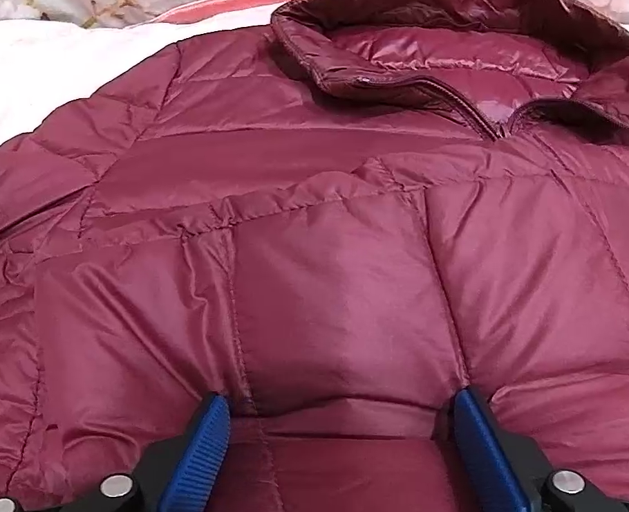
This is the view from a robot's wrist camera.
Q1. So how far away from us is pixel [464, 98] in this picture?
A1. 20.5 centimetres

Q2. Determine whether pixel [609, 394] or pixel [17, 89] is closer to the camera.
A2. pixel [609, 394]

Q3. For my depth test, please say which of pixel [540, 20] and pixel [538, 279] is the farther object.
A3. pixel [540, 20]

Q4. What's the depth to pixel [213, 281]?
A4. 12.5 centimetres

Q5. Please tell me the depth of pixel [410, 387] as seen from the camera.
A5. 10.4 centimetres

